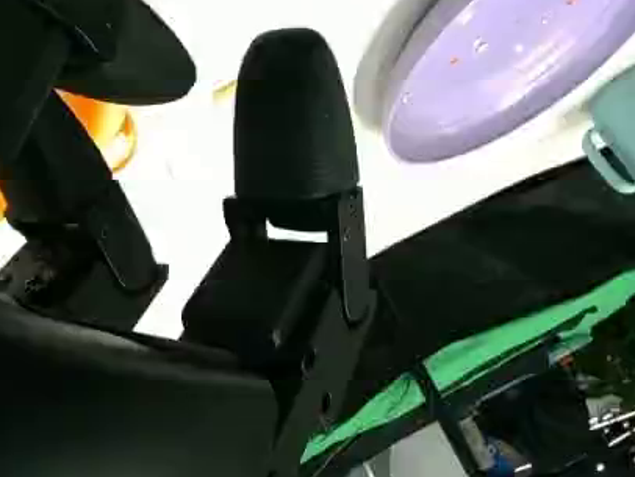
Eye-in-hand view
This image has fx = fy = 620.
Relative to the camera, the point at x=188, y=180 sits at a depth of 13.5 inches.
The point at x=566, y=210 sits 41.6 inches from the camera.
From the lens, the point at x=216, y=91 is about 11.3 inches away.
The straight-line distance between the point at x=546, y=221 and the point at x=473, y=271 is 6.5 inches.
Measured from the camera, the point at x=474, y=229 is 40.7 inches away.
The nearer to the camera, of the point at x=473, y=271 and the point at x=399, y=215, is the point at x=399, y=215.
